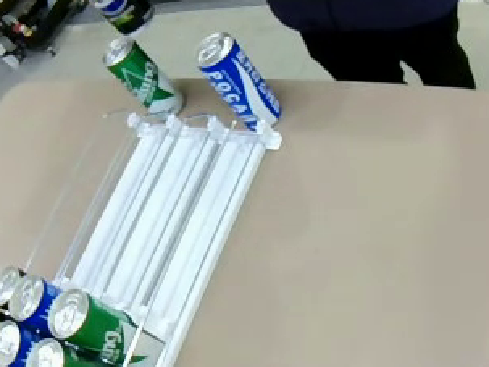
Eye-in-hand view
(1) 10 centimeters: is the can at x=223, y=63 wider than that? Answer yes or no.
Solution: no
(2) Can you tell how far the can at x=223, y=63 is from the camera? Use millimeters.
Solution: 624 millimeters
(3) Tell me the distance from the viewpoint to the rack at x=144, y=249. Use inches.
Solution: 28.2 inches
